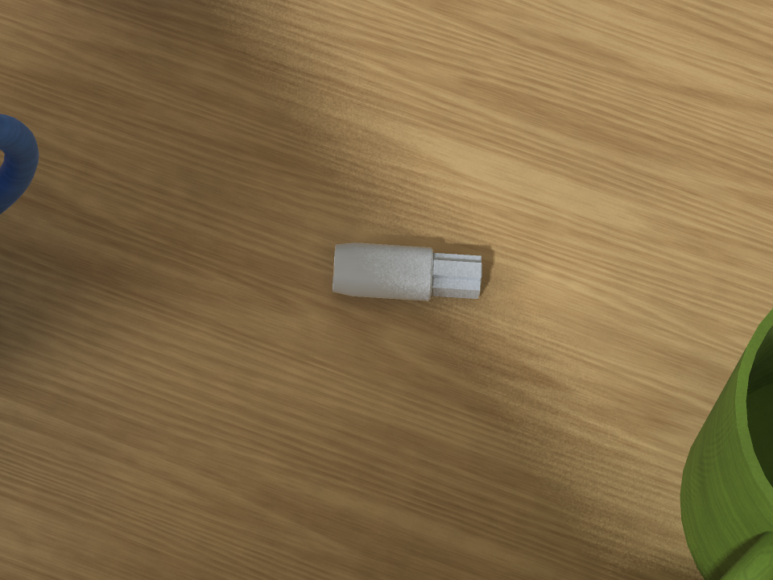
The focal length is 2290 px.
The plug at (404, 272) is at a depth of 69.7 centimetres.
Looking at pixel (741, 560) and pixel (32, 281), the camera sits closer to pixel (741, 560).
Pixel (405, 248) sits 70.1 centimetres from the camera.
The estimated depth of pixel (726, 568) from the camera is 65.4 centimetres.
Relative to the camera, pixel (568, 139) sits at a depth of 73.1 centimetres.
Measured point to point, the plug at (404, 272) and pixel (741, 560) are 14.8 centimetres apart.
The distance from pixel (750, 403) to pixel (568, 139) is 10.4 centimetres.
